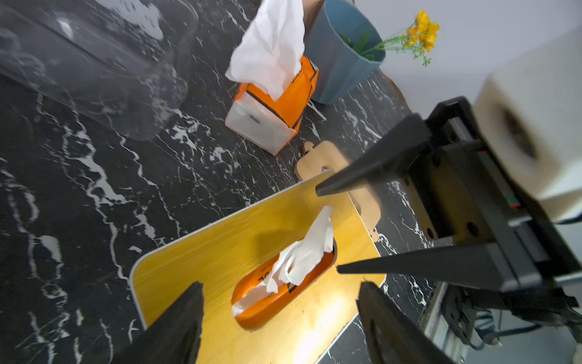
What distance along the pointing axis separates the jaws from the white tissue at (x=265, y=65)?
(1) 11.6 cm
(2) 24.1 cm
2
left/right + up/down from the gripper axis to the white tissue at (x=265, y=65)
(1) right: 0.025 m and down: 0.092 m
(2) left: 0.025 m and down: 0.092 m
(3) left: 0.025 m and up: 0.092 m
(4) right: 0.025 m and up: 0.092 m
3
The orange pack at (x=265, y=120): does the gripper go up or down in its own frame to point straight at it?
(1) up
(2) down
1
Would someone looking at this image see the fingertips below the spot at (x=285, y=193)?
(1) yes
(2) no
1
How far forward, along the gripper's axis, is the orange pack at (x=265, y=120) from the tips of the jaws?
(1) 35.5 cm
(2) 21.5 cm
2
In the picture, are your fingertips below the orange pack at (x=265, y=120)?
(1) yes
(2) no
1
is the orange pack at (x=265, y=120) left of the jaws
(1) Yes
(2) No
1
